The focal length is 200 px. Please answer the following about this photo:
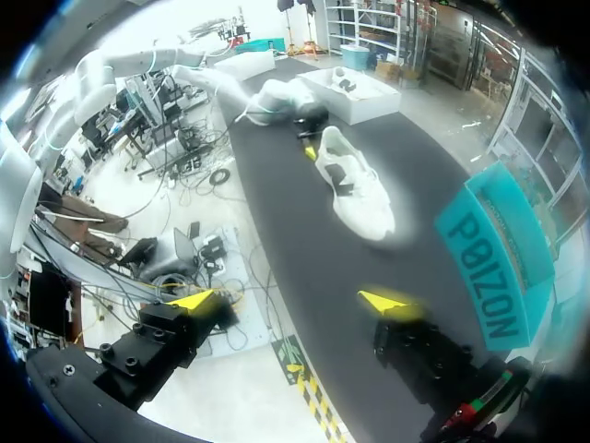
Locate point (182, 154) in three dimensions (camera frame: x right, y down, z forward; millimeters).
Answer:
(-1143, -735, 1792)

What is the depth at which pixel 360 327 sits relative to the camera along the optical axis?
317mm

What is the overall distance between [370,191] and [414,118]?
2445 millimetres

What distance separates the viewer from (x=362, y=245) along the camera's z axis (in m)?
0.397

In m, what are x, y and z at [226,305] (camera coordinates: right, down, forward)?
(-0.350, 0.467, 0.984)

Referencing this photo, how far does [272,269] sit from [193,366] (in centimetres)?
111.0

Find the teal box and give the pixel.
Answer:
(498,269)

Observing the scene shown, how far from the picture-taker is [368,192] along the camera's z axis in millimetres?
361

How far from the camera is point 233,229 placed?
1.254 m

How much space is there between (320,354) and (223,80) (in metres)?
0.846

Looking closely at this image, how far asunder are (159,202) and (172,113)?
3.807 feet

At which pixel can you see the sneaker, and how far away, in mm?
[355,189], 379 mm

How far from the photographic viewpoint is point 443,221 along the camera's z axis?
350 millimetres

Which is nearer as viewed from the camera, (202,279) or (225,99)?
(225,99)

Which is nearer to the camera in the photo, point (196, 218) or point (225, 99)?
point (225, 99)

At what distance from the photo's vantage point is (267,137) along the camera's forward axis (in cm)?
62.3

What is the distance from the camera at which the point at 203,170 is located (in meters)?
1.726

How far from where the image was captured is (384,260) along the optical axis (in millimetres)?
372

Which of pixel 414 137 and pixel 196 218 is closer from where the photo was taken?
pixel 414 137
